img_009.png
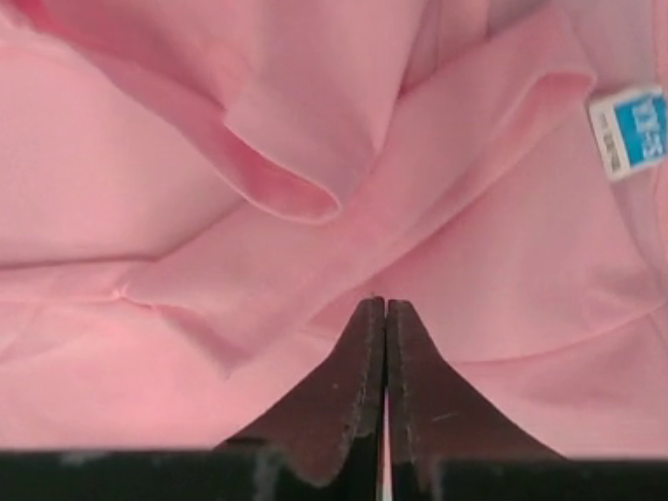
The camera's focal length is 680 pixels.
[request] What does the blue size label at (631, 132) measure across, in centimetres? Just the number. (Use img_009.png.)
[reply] 2.1
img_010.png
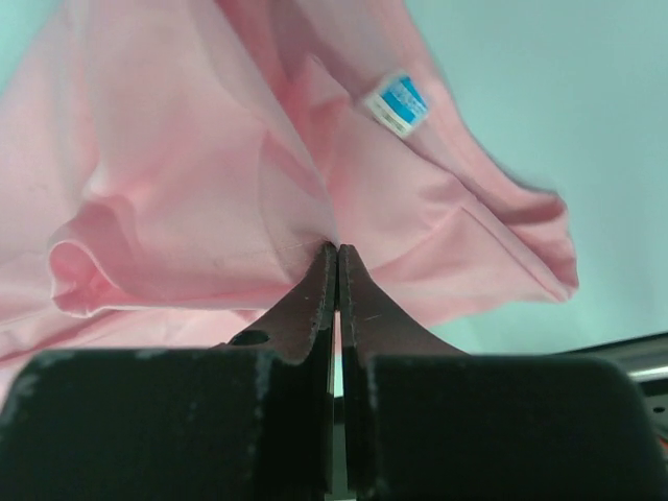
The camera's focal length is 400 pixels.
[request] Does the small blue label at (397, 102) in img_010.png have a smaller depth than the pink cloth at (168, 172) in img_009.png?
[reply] yes
